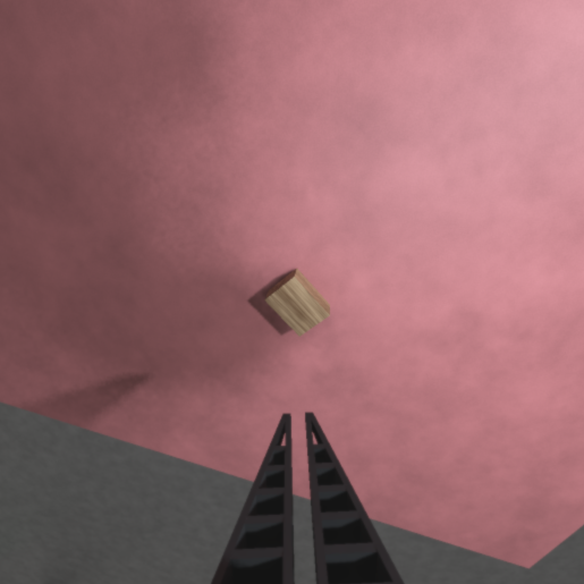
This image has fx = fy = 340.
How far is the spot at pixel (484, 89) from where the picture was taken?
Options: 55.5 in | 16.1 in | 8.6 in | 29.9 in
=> 8.6 in
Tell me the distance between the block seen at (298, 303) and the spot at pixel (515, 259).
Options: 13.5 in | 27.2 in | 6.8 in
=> 6.8 in
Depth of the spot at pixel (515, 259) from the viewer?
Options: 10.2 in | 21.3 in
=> 10.2 in
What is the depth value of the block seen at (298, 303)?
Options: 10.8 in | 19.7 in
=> 10.8 in
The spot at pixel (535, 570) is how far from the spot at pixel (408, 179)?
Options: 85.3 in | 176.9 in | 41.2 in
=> 85.3 in
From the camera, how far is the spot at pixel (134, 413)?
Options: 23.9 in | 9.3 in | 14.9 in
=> 14.9 in
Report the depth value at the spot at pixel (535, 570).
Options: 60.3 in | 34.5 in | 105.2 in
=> 60.3 in
